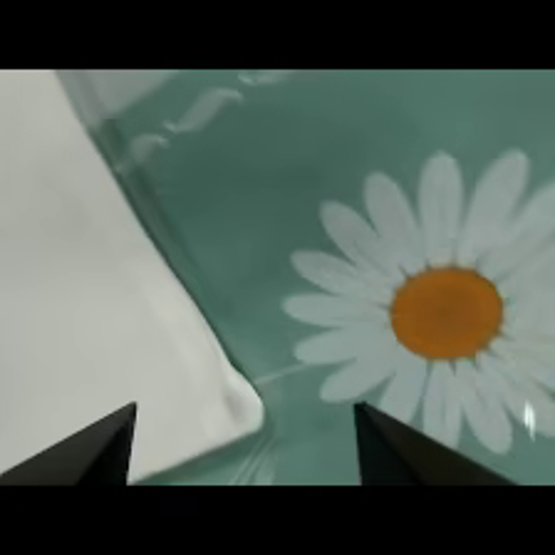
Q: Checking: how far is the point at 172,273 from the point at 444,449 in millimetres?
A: 146 mm
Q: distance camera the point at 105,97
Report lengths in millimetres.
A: 238 mm
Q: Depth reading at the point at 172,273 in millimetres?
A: 258 mm
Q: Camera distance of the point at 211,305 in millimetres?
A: 257 mm
